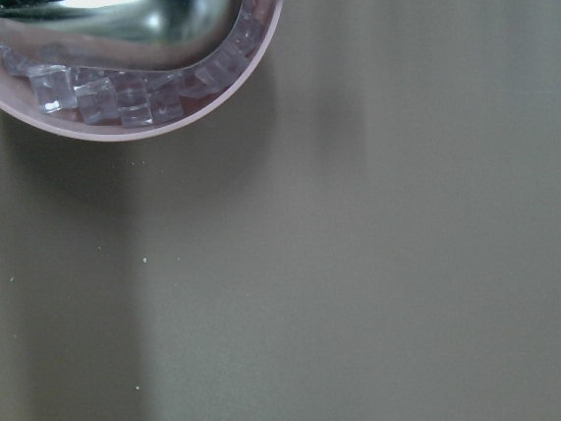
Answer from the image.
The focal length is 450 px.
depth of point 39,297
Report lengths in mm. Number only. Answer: 340
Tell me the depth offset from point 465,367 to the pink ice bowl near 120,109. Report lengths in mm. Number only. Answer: -92
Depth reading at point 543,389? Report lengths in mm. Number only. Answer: 395
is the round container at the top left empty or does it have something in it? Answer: It has clear cubes and a shiny metal object in it.
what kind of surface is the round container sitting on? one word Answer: Table
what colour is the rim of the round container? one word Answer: Pink
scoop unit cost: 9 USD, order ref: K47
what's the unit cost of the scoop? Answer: The scoop's unit cost is 9 USD.
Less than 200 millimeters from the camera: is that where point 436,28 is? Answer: no
